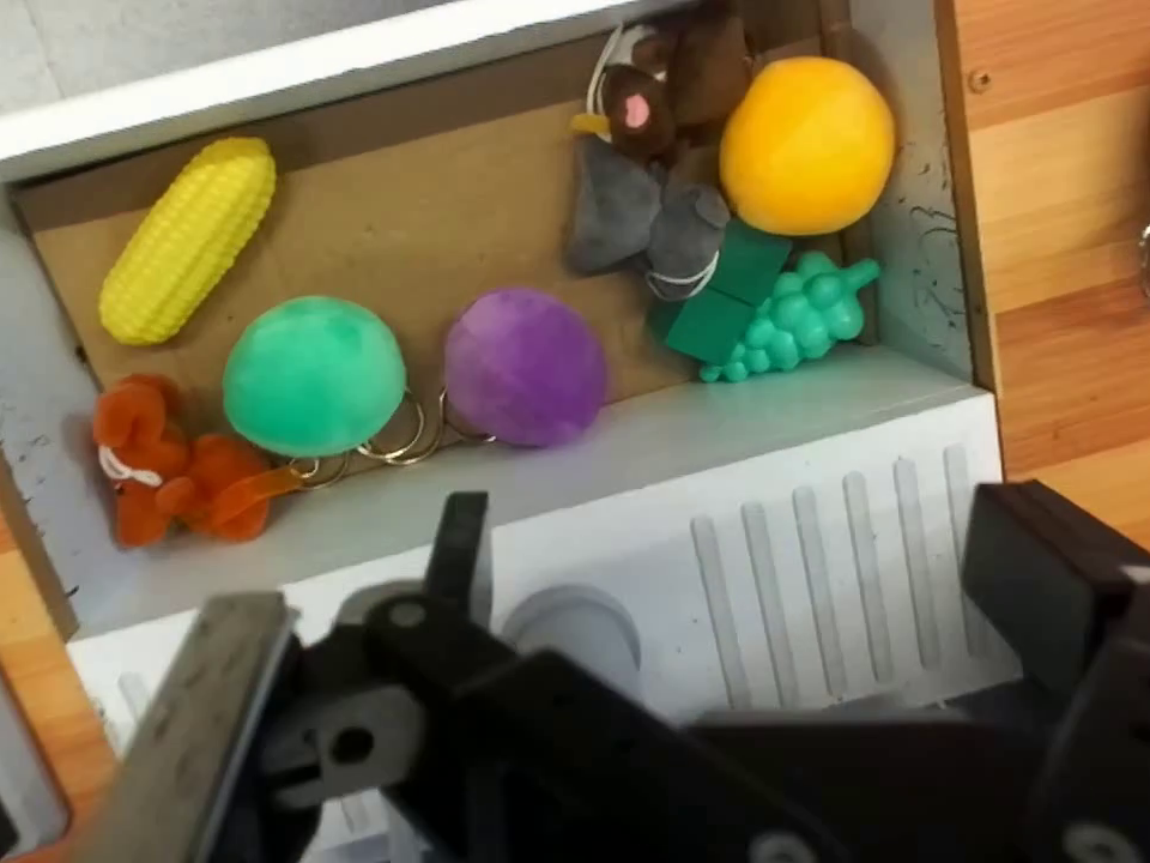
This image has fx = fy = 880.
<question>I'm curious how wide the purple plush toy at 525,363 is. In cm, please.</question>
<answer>Something like 6.5 cm.</answer>
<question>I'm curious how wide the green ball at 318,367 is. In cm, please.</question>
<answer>Something like 6.6 cm.</answer>
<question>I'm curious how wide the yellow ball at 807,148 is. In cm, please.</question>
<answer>Something like 6.1 cm.</answer>
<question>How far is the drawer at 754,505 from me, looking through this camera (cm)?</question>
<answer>About 31.0 cm.</answer>
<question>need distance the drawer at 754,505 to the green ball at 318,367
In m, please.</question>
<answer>Approximately 0.166 m.</answer>
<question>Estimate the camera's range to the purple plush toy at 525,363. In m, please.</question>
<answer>0.346 m or so.</answer>
